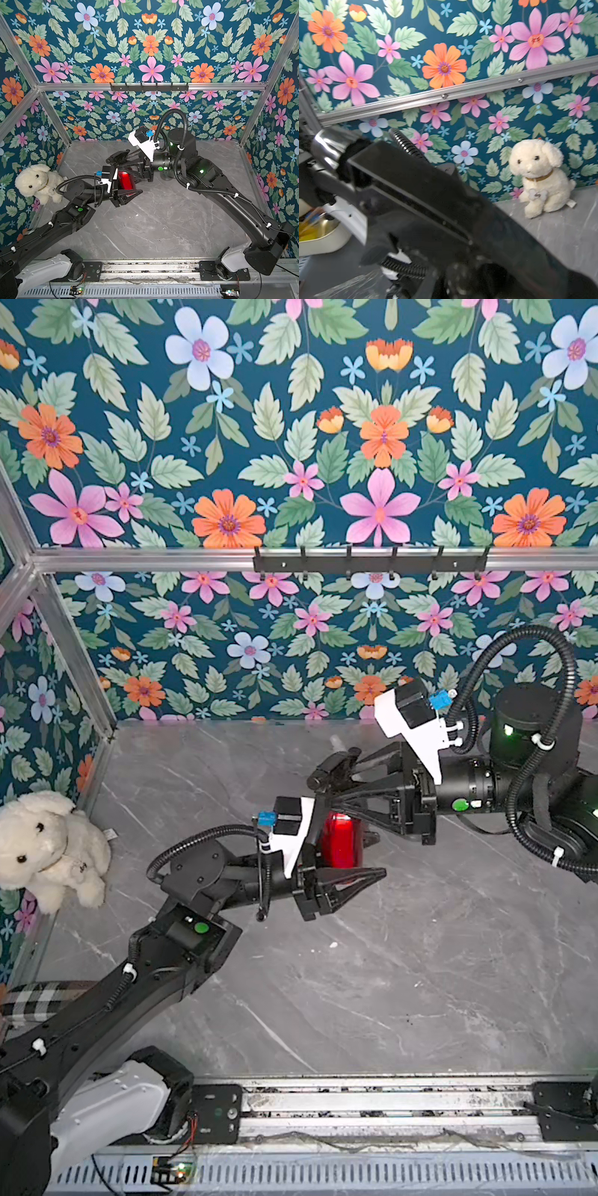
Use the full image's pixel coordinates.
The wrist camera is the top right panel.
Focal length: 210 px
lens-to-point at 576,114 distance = 60.8 centimeters
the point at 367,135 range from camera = 69.7 centimeters
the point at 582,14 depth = 49.1 centimeters
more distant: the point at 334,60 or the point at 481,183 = the point at 481,183
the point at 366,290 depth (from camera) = 60.4 centimeters
